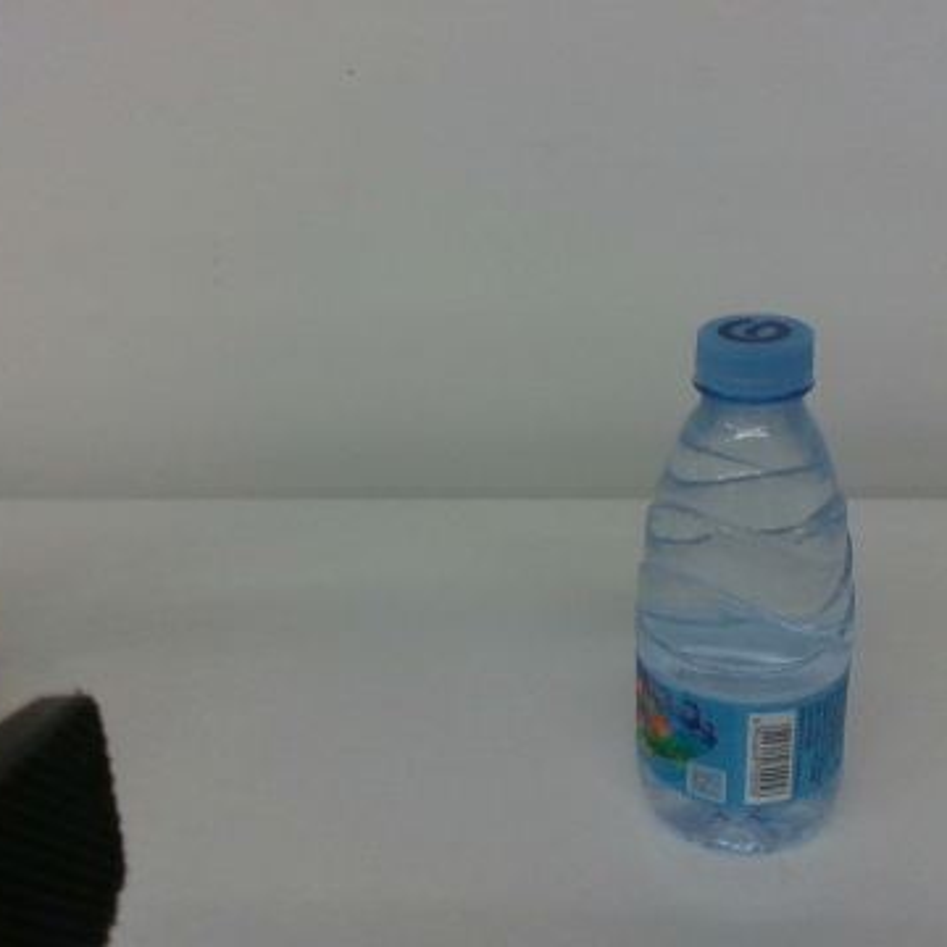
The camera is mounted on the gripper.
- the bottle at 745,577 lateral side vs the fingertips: right
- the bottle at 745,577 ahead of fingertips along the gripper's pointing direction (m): 0.203
